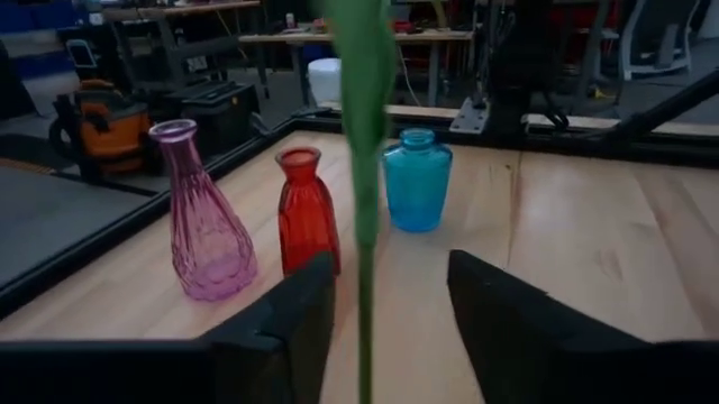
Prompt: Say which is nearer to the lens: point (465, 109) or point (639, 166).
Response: point (639, 166)

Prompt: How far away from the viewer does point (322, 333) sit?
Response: about 3.4 inches

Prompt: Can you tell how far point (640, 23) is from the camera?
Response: about 90.5 inches

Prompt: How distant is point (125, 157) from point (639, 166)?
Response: about 104.6 inches

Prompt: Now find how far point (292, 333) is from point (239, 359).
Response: about 0.8 inches

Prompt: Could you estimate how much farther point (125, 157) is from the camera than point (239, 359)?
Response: about 89.8 inches

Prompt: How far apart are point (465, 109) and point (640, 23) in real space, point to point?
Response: about 98.9 inches

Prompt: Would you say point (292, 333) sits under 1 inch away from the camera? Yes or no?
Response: no

